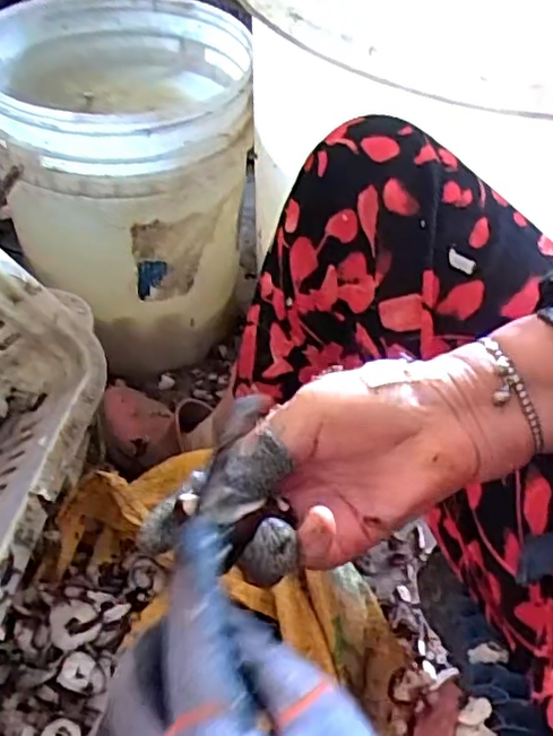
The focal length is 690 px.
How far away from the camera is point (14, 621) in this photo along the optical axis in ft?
1.53

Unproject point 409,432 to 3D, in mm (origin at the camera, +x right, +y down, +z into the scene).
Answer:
(57, 28, 300)

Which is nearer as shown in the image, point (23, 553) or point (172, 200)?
point (23, 553)

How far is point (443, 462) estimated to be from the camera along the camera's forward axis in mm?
297

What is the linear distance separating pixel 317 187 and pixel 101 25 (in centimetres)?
52.0

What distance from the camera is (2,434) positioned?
503mm

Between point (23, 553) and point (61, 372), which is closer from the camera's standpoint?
point (23, 553)

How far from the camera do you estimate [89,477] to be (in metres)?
0.53

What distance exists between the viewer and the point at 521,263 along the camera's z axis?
1.357 ft

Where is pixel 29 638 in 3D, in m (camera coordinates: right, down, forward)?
(-0.163, 0.179, 0.455)

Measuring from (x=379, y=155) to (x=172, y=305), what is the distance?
1.344ft

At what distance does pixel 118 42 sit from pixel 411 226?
592 mm

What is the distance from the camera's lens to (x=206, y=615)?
239 millimetres

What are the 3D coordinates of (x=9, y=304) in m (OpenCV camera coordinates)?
(-0.180, -0.043, 0.464)

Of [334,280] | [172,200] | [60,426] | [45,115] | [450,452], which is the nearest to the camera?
[450,452]

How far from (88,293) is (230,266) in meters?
0.18

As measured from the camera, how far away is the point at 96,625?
0.47 m

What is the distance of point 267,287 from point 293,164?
0.482 feet

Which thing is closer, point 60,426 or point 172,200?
point 60,426

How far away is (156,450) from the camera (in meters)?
0.73

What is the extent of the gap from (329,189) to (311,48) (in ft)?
0.36

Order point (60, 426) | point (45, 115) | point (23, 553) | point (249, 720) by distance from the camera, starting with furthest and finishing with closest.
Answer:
point (45, 115)
point (60, 426)
point (23, 553)
point (249, 720)

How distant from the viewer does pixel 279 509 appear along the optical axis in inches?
12.10
